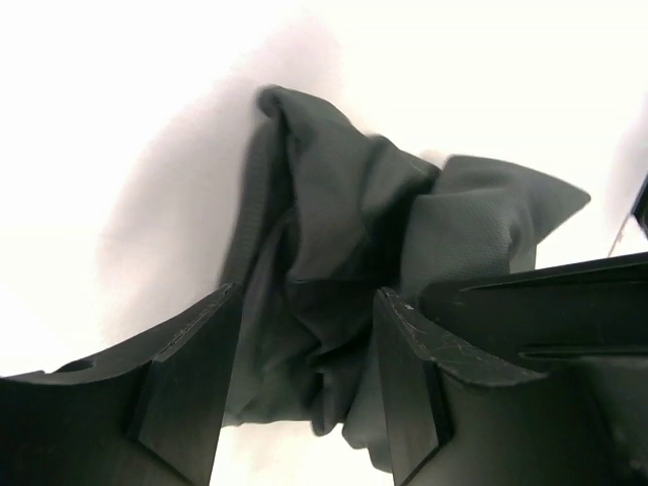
The z-distance from the camera to the spot at pixel [116, 57] is 16.5 centimetres.
The z-distance from the camera to the spot at pixel [218, 307] is 11.9 centimetres.
The z-distance from the camera to the spot at pixel [366, 416] is 21.1 centimetres.
The z-distance from the camera to the spot at pixel [554, 309] is 11.7 centimetres.
The z-distance from the camera to the spot at pixel [17, 154] is 15.4 centimetres.
The z-distance from the camera to the spot at pixel [542, 218] is 17.9 centimetres.
The distance separating the spot at pixel [366, 416] and the spot at pixel [17, 154] is roughly 20.0 centimetres.
From the viewpoint of this photo, the spot at pixel [548, 133] is 32.0 centimetres away.
